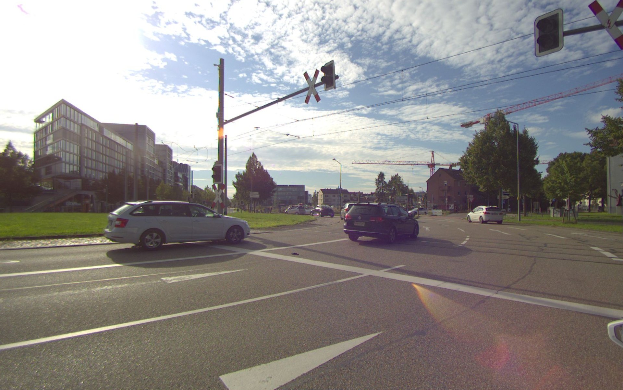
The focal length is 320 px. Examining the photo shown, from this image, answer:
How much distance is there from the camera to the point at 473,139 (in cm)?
3664

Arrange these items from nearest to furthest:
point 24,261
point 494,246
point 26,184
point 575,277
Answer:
point 575,277 → point 24,261 → point 494,246 → point 26,184

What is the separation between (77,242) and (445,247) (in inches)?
475

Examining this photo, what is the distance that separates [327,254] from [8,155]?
7004 cm

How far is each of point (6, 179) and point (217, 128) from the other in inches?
2310

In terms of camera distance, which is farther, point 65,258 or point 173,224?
point 173,224

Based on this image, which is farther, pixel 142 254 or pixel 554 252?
pixel 554 252

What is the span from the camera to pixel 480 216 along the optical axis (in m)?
29.1

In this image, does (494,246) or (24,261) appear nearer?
(24,261)

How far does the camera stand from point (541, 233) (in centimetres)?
1622

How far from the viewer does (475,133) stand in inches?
1472

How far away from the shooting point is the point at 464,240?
42.2ft

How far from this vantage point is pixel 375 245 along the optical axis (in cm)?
1069

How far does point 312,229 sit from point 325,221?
5713 mm

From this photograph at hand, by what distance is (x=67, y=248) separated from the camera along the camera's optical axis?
9.39m

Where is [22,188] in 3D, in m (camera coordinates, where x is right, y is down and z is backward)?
(-50.24, -1.46, -55.02)

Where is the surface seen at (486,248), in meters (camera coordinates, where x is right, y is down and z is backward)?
(5.75, 1.64, -10.63)

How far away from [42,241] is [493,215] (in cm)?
3048

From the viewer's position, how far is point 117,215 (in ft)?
29.9

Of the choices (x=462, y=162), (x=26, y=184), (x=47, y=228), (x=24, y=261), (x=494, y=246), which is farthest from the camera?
(x=26, y=184)

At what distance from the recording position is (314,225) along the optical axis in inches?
726

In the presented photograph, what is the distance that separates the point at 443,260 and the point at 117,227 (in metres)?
8.95

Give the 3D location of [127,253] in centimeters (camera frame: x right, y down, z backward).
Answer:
(-516, 147, -881)
